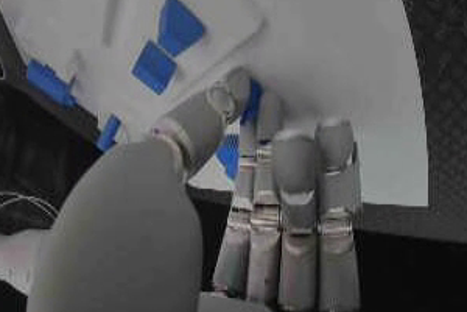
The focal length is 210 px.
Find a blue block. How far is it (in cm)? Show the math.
Location: (179, 28)
Edges: (160, 13), (191, 44)
Size in pixels = √((191 - 160)² + (44 - 13)²) = 44 px
Actual size ≈ 1.8 cm
Distance from the camera = focal length × actual size / size in pixels = 210 × 1.8 / 44 = 8.6 cm
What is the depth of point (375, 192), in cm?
14.2
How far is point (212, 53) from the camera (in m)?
0.103
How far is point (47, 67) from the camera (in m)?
0.210
